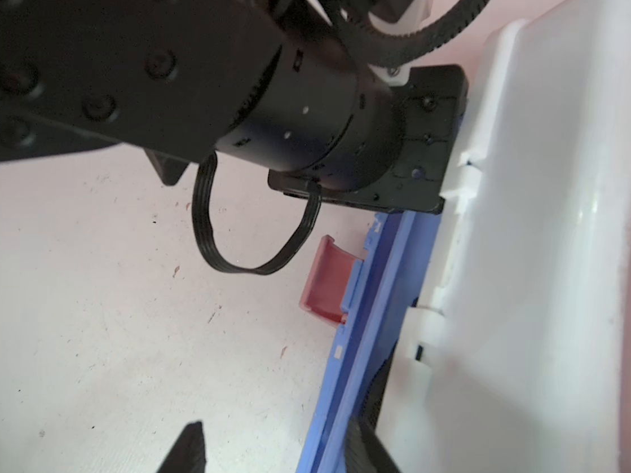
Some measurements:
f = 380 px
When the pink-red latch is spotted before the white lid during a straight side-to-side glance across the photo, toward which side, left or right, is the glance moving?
right

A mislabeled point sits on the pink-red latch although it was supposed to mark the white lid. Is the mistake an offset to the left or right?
left

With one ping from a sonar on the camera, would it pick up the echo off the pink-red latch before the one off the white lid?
no

